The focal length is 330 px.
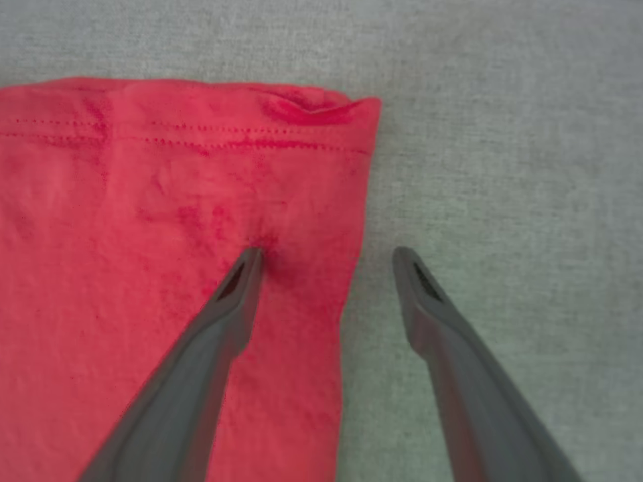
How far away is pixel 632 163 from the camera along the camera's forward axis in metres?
0.13

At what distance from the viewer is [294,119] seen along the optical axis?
4.31 inches

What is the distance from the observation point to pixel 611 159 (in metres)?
0.13

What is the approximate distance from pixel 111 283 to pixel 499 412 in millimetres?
126

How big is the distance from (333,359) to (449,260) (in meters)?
0.06

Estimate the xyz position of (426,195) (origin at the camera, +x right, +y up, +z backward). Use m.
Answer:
(0.042, 0.018, -0.129)

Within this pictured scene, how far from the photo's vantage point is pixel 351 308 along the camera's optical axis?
0.13 metres

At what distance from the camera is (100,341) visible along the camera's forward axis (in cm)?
11.2

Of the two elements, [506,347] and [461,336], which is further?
[506,347]

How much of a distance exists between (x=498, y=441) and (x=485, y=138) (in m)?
0.11

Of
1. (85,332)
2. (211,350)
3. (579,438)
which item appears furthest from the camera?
(579,438)

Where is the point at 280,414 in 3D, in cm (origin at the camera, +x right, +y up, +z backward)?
(-1.4, -6.0, -11.2)

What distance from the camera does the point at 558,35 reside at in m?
0.13

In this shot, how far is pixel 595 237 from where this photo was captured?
132 mm

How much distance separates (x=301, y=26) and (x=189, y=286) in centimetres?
11.2

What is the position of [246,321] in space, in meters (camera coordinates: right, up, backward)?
(-0.020, -0.021, -0.086)

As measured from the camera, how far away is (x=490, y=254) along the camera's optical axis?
0.426 feet

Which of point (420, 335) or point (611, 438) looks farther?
point (611, 438)

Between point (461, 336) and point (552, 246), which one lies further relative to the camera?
point (552, 246)

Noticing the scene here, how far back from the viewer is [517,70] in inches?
5.18

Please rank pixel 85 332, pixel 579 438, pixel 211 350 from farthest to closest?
1. pixel 579 438
2. pixel 85 332
3. pixel 211 350

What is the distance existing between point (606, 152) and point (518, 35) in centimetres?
6.2
